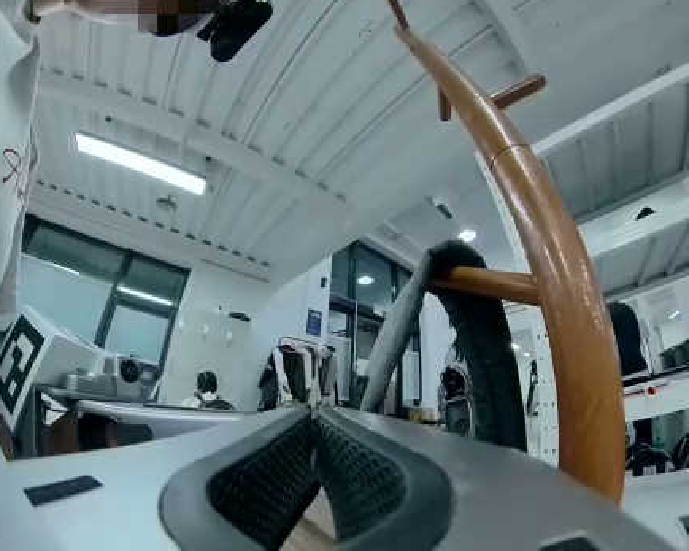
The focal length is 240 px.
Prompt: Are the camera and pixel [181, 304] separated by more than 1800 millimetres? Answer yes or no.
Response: yes

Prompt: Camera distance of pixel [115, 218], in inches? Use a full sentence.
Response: Seen from the camera, pixel [115, 218] lies at a depth of 91.9 inches.

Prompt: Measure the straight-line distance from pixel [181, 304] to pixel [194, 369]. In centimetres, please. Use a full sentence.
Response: The distance separating pixel [181, 304] and pixel [194, 369] is roughly 97.2 centimetres.

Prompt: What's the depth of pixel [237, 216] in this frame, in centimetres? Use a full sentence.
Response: The depth of pixel [237, 216] is 260.1 centimetres.

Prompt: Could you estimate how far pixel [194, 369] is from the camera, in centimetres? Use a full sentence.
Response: Pixel [194, 369] has a depth from the camera of 223.6 centimetres.

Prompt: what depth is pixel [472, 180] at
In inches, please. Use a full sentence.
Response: Pixel [472, 180] sits 152.0 inches from the camera.

